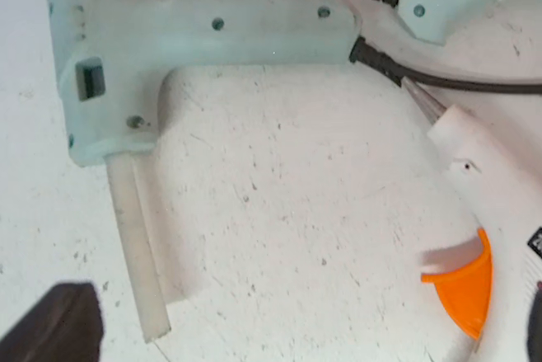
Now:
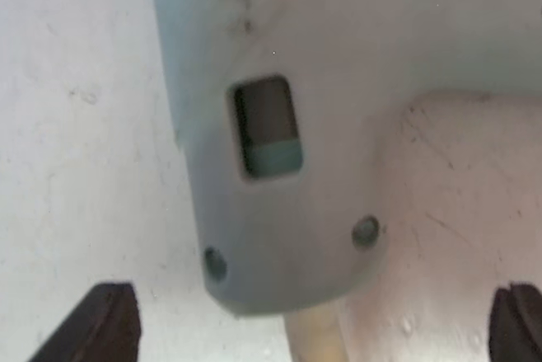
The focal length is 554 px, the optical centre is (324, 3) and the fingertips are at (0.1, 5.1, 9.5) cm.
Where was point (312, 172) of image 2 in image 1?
[109, 95]
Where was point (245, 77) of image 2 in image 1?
[82, 59]
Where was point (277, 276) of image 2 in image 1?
[92, 139]
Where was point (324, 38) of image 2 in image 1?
[117, 40]
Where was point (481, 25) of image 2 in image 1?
[186, 31]
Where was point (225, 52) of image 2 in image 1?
[73, 48]
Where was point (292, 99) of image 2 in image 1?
[102, 66]
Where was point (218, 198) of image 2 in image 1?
[70, 111]
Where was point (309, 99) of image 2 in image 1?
[109, 65]
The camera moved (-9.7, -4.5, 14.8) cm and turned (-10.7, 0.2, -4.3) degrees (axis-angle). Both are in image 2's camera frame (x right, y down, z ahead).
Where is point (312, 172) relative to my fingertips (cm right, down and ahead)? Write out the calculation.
Match in image 1: (109, 95)
Lens distortion: small
Corrected for the turn = (109, 95) rotated by (10.7, -0.2, 4.3) degrees = (107, -25)
Disparity in x = 107 - 312 = -205 px
Pixels from centre = 107 - 324 = -217 px
Depth = (focal length * move right - pixels from centre * move ahead) / disparity = (554 * (-9.7) - (-217) * 14.8) / (-205) = (-5373.8 - (-3211.6)) / (-205) = -2162.2 / (-205) = 10.5 cm
Right of the camera ~ -0.2 cm
Down from the camera ~ 3.0 cm
From the fingertips = (right, down, depth) - fingertips = (-0.2, 3.0, 10.5) - (0.1, 5.1, 9.5) = (-0.3, -2.1, 1.0) cm
Is that point where the fingertips would close? no
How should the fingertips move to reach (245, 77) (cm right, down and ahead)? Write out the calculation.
Match in image 1: (82, 59)
Lens distortion: small
Corrected for the turn = (82, 59) rotated by (10.7, -0.2, 4.3) degrees = (80, -63)
Disparity in x = 80 - 245 = -165 px
Pixels from centre = 80 - 324 = -244 px
Depth = (focal length * move right - pixels from centre * move ahead) / disparity = (554 * (-9.7) - (-244) * 14.8) / (-165) = (-5373.8 - (-3611.2)) / (-165) = -1762.6 / (-165) = 10.7 cm
Right of the camera = (x - centre x) * depth / focal length = (245 - 324) * 10.7 / 554 = -1.5 cm
Down from the camera = (y - centre y) * depth / focal length = (77 - 3) * 10.7 / 554 = 1.4 cm
From the fingertips = (right, down, depth) - fingertips = (-1.5, 1.4, 10.7) - (0.1, 5.1, 9.5) = (-1.6, -3.7, 1.2) cm
Is that point where the fingertips would close? no
